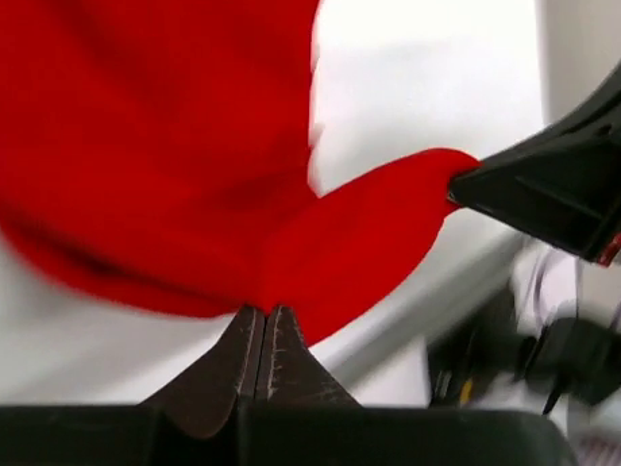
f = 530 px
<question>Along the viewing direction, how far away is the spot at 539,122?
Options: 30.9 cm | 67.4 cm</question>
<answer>67.4 cm</answer>
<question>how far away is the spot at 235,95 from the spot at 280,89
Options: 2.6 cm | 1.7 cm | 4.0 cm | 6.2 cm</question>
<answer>4.0 cm</answer>
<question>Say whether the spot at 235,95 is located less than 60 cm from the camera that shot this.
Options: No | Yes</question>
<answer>Yes</answer>
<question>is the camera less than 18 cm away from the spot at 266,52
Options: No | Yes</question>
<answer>No</answer>
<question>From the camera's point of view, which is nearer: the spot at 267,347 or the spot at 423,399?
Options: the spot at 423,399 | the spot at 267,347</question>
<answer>the spot at 267,347</answer>
